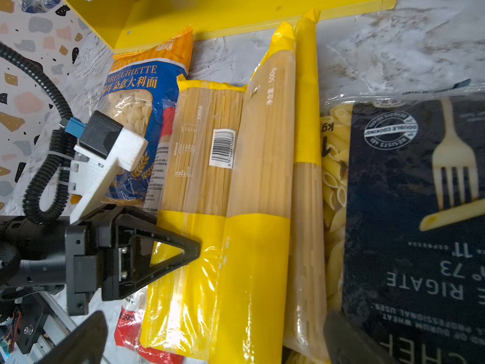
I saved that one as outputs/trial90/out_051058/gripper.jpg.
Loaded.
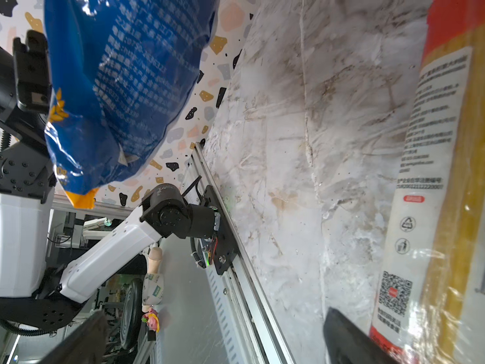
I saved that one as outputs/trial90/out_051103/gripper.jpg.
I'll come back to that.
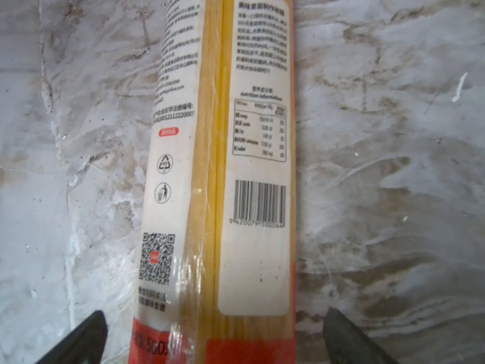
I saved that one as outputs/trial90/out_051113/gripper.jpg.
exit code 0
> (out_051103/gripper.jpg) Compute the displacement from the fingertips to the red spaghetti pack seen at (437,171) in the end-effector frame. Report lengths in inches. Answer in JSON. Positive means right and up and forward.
{"right_in": 5.9, "up_in": 1.4, "forward_in": 2.9}
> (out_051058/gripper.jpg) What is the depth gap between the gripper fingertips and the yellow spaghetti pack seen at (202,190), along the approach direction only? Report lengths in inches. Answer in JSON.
{"value_in": 5.1}
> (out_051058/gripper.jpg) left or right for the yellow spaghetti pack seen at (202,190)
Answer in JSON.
{"value": "left"}
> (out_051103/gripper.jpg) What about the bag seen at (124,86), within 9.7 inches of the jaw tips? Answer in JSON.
{"value": true}
